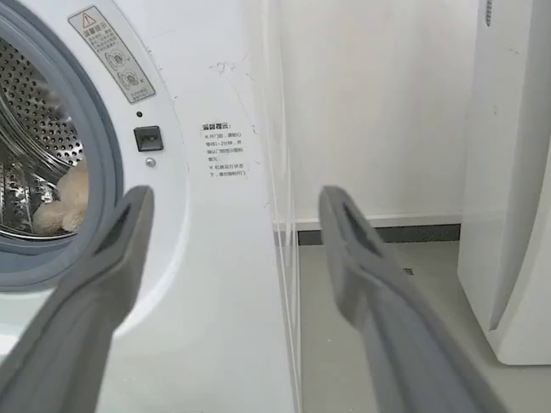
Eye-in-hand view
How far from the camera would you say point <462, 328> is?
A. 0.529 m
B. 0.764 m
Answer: B.
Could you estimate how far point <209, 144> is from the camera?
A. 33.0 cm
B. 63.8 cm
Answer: A.
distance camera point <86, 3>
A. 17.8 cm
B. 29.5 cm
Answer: B.
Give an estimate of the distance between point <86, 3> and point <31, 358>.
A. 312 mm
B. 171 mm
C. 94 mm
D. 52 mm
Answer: A.
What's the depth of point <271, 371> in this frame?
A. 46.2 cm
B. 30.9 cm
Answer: A.
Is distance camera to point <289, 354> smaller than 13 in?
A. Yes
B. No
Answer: B.
